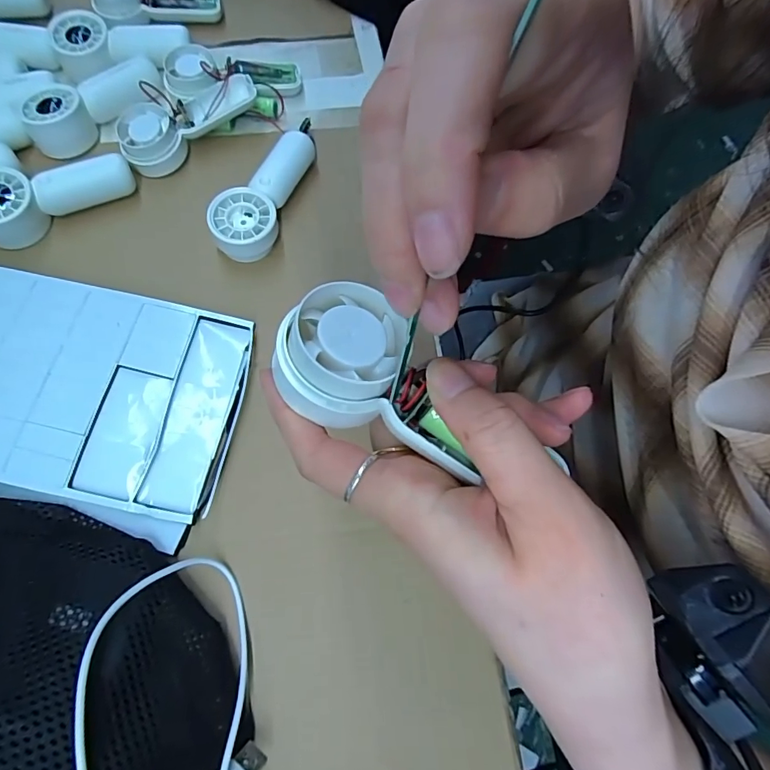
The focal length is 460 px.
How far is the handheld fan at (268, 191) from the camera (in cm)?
34.1
